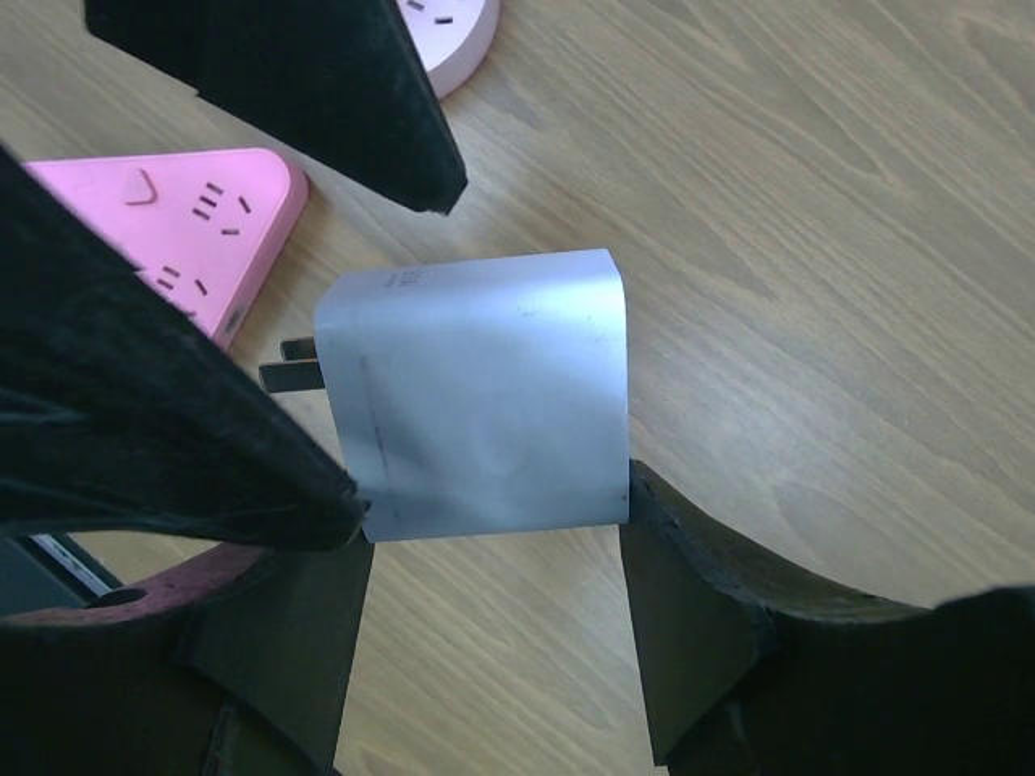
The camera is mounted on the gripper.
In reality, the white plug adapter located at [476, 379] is 6 cm wide.
